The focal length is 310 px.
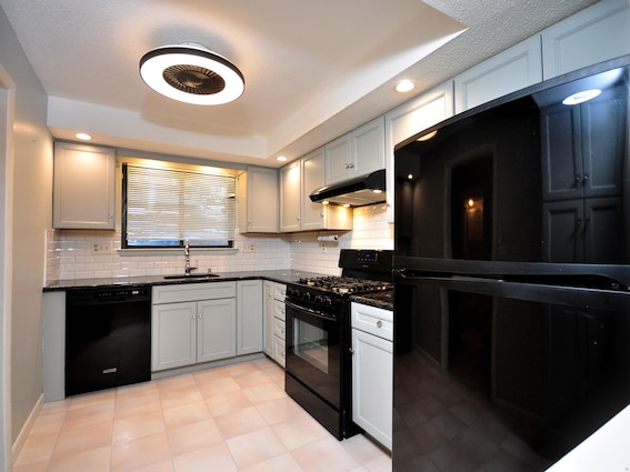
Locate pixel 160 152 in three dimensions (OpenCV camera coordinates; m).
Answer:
(-1.65, -0.89, 3.25)

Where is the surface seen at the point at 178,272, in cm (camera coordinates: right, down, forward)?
(-160, 43, 356)

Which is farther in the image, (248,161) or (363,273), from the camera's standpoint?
(248,161)

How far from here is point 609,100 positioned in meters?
0.72

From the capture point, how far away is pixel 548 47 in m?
1.36

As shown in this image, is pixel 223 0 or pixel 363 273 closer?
pixel 223 0

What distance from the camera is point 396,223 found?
1357 mm

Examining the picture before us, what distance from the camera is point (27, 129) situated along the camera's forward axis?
78.4 inches

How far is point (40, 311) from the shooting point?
2366 millimetres

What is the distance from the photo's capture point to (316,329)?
2301 millimetres

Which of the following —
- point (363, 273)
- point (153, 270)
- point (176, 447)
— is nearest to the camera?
point (176, 447)

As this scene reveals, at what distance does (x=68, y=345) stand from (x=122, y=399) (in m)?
0.64

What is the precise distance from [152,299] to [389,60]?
2761mm

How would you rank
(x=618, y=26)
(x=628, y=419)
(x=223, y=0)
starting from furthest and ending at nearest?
1. (x=223, y=0)
2. (x=618, y=26)
3. (x=628, y=419)

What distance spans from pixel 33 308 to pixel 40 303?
0.68ft

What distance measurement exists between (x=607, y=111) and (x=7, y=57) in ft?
8.71

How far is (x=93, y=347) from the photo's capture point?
261cm

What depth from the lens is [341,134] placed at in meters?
2.74

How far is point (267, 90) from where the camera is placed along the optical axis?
2.44m

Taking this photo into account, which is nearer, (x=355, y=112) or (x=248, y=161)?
(x=355, y=112)

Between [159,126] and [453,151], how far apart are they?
283 centimetres

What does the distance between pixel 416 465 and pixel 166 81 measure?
2.38 m

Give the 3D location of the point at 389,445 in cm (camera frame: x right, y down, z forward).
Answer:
(43, 122, 178)
